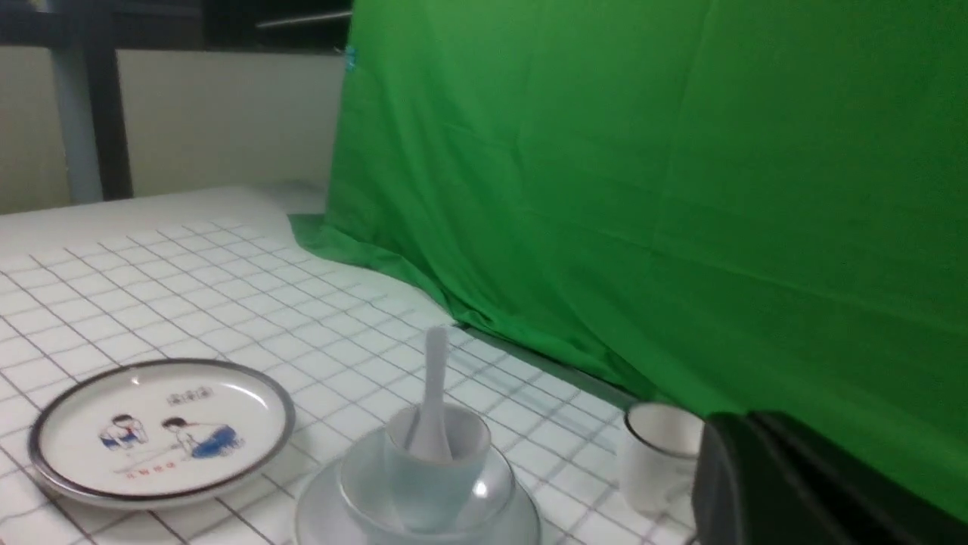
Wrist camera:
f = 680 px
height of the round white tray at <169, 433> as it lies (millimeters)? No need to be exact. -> 21 mm
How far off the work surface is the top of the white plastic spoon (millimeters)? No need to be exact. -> 139 mm
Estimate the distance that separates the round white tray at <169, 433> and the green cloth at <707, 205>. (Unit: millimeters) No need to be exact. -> 518 mm
